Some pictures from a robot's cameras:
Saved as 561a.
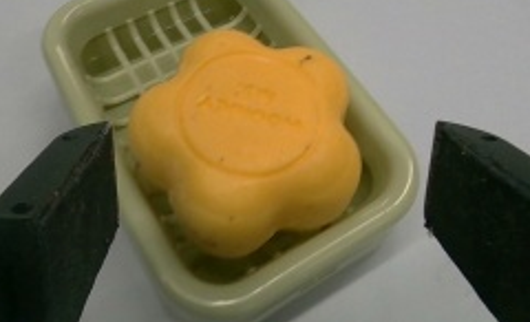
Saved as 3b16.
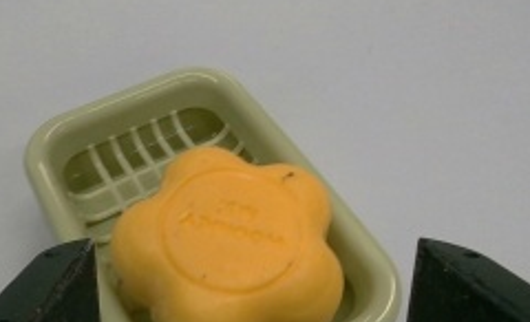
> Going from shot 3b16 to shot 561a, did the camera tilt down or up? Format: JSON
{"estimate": "down"}
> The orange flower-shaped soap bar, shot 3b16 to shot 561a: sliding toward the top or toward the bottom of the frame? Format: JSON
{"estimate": "toward the top"}
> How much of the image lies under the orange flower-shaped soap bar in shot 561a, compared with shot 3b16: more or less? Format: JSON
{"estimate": "more"}
